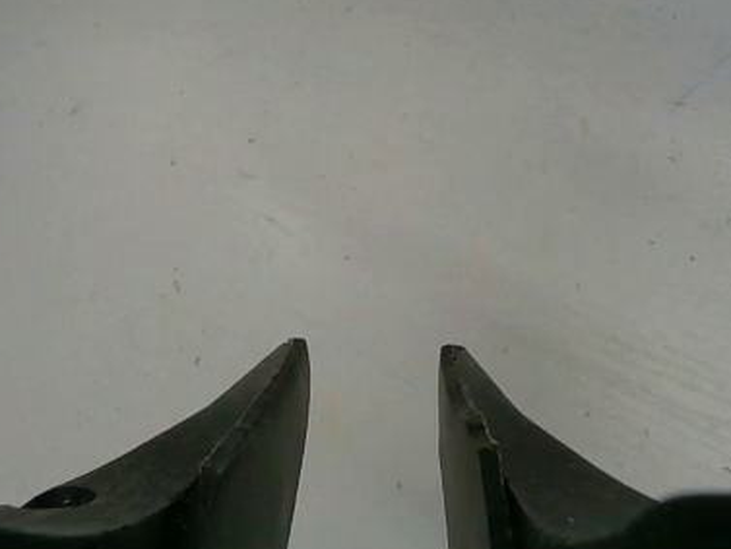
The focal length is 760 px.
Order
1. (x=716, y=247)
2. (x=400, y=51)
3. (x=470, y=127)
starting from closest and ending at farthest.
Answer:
(x=716, y=247)
(x=470, y=127)
(x=400, y=51)

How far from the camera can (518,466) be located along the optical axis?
0.085 m

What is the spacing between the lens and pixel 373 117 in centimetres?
30.3

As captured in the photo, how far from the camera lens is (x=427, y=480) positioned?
25.5 centimetres

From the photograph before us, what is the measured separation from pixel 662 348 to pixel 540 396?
42mm

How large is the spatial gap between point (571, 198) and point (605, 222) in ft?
0.050

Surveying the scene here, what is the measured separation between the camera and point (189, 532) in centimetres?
7.1

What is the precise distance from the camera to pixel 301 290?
29.3 cm

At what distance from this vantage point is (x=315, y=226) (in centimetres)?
29.9

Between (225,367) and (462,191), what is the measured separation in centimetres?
11.3

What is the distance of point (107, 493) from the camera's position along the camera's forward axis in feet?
0.252

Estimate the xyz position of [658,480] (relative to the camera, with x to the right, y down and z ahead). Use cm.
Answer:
(9.1, 6.4, 23.0)

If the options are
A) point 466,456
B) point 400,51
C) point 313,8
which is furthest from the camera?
point 313,8

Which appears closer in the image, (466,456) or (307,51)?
(466,456)

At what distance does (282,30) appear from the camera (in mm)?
332

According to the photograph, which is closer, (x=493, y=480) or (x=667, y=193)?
(x=493, y=480)

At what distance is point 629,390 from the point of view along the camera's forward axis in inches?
9.47

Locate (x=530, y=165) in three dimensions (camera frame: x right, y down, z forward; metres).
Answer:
(0.060, -0.040, 0.274)

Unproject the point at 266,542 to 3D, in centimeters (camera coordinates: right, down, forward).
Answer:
(-1.4, 3.8, 10.9)

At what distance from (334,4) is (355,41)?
23mm

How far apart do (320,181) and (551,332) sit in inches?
4.33
